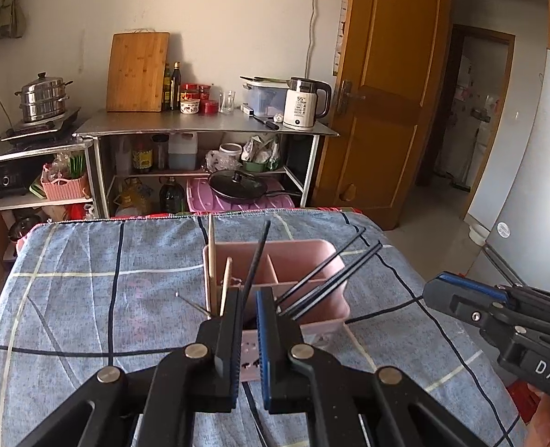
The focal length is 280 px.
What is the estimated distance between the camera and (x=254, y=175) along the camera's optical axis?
1591mm

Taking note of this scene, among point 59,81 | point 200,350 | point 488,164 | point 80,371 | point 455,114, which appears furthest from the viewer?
point 455,114

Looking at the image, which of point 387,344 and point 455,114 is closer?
point 387,344

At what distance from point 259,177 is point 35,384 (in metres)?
1.356

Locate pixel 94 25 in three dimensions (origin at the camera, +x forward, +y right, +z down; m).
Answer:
(0.986, -0.921, -1.049)

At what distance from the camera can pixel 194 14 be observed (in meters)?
1.158

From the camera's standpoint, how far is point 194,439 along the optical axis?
0.230 m

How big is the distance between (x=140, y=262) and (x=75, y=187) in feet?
2.896

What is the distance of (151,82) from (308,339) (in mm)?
1432

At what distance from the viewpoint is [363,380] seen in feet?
0.232

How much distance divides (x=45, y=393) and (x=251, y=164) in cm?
146.8

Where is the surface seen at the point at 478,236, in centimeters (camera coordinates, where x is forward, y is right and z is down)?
(210.7, 187.3, 12.0)

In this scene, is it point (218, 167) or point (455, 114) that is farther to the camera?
point (455, 114)

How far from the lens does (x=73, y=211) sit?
1.244m

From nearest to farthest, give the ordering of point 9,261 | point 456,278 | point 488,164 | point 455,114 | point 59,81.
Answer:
point 456,278
point 59,81
point 9,261
point 488,164
point 455,114

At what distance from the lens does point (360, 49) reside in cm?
120.6

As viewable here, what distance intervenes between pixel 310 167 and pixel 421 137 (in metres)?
0.895

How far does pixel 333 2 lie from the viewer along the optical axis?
132.5 centimetres

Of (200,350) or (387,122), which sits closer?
(200,350)

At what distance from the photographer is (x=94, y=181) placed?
3.438ft

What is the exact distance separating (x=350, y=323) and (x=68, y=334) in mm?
412

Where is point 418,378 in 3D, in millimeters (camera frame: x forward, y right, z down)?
(323, 209, 219)

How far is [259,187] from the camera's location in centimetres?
142.8
